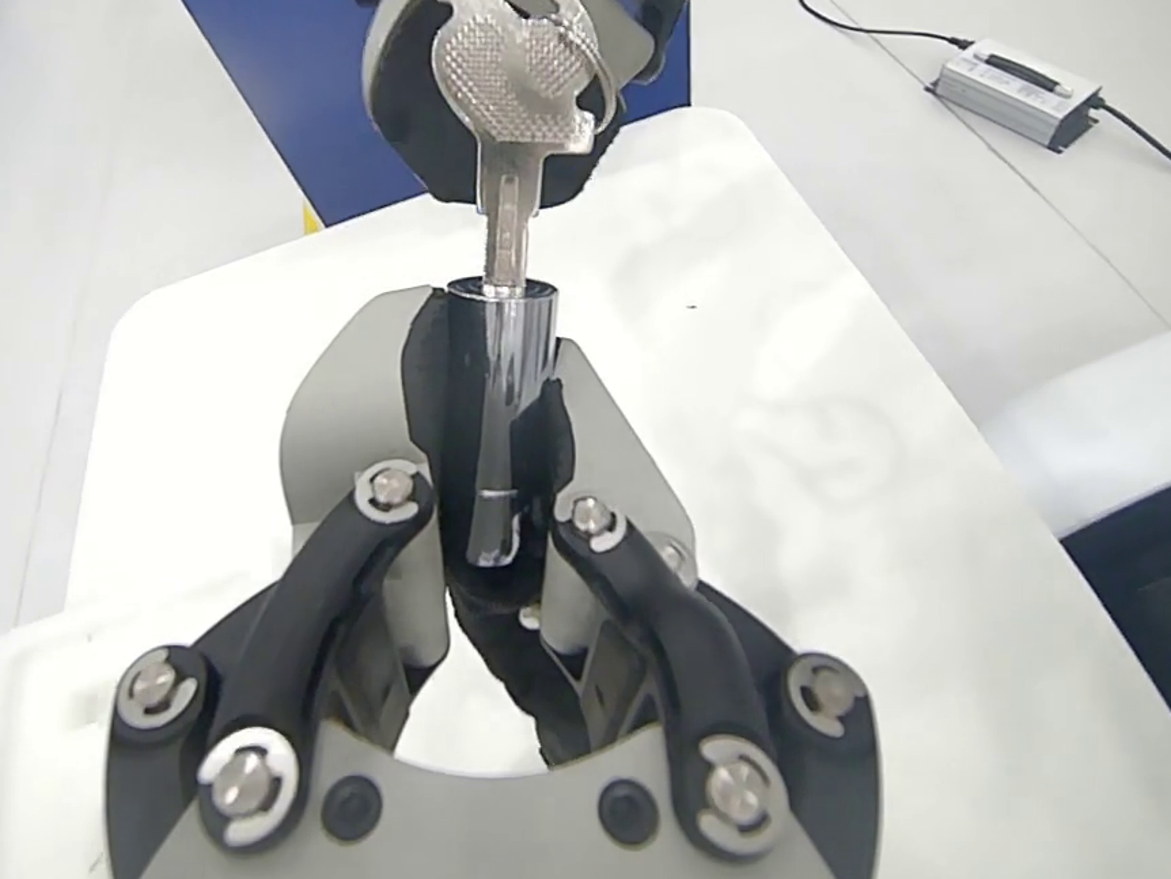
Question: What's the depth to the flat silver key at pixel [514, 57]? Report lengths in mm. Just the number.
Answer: 101

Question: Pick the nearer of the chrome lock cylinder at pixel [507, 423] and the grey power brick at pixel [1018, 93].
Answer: chrome lock cylinder

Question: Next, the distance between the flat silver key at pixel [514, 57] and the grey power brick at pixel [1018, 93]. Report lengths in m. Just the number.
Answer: 1.550

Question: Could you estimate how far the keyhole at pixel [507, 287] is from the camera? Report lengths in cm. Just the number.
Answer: 11.4

